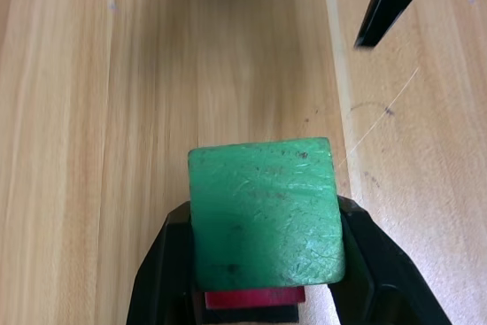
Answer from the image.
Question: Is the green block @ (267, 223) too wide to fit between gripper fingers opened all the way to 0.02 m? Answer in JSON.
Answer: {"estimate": true}

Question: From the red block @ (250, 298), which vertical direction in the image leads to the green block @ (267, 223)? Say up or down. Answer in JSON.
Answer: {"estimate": "up"}

